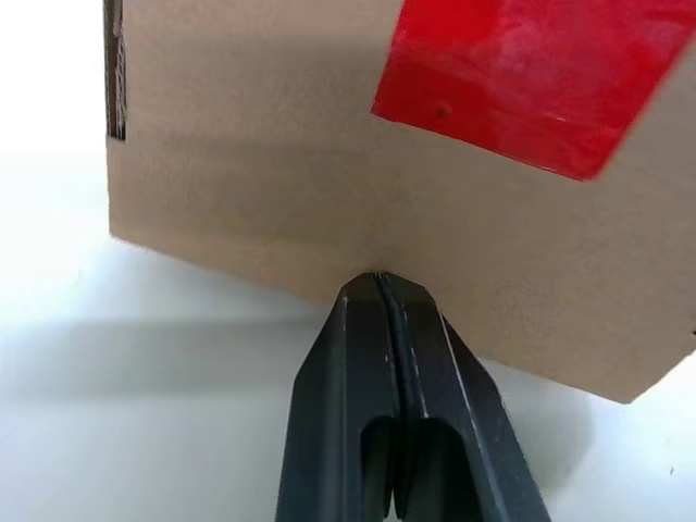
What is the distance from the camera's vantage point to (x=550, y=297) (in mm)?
93

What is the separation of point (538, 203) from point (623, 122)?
0.019 m

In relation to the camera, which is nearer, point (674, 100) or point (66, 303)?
point (674, 100)

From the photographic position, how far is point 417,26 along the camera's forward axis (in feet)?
0.233

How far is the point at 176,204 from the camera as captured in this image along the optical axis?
9.2 centimetres

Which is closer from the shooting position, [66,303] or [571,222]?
[571,222]

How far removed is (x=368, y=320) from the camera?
0.072 meters

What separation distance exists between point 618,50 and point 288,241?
0.225ft

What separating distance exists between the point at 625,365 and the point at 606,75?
6.4 centimetres

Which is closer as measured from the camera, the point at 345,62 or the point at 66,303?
the point at 345,62

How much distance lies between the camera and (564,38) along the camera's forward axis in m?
0.070

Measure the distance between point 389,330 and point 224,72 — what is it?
56 mm

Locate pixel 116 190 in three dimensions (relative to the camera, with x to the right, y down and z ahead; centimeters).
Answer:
(-5.0, -1.6, 9.3)

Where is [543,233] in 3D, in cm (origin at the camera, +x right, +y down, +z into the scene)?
(3.9, -0.6, 8.6)

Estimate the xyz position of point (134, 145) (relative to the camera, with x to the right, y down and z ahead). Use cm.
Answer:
(-4.3, -2.4, 8.7)

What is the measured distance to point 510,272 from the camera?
0.092m

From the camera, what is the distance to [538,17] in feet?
0.225

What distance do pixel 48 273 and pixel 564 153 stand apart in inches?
5.27

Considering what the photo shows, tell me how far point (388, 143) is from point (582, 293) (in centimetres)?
5.3

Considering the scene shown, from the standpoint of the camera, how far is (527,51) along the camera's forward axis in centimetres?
7.1

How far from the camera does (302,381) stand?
6.6cm
